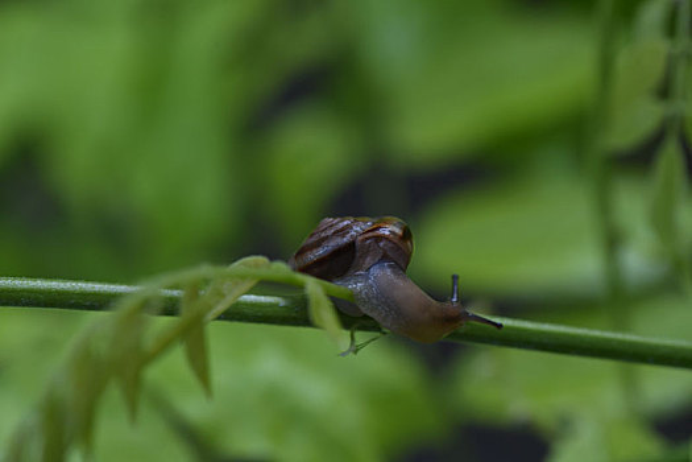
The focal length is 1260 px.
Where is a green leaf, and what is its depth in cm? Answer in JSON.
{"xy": [668, 196], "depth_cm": 19.0}
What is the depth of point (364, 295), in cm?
17.1
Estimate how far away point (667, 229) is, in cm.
19.3
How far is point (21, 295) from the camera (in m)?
0.14
